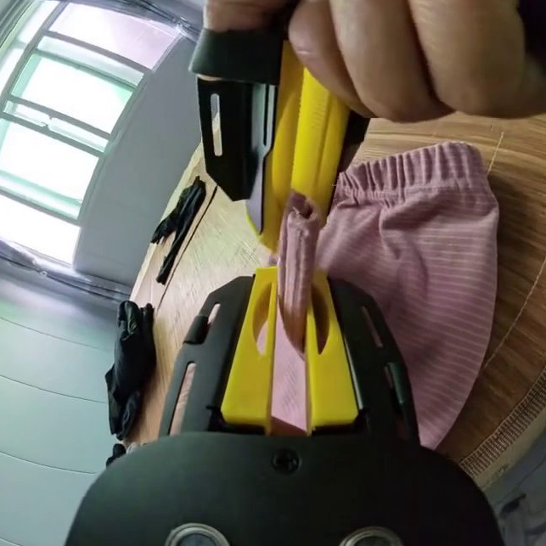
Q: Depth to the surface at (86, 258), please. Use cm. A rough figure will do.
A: 224
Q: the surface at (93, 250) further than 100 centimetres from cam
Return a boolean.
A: True
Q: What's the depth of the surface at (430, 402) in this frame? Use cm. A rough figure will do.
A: 13
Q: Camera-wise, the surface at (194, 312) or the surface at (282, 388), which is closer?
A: surface at (282, 388)
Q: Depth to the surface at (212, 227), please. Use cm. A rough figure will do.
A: 67
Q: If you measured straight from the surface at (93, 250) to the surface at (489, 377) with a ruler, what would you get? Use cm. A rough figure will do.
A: 305
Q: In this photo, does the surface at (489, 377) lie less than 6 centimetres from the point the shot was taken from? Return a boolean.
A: False
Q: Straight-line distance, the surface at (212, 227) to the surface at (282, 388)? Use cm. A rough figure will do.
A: 53
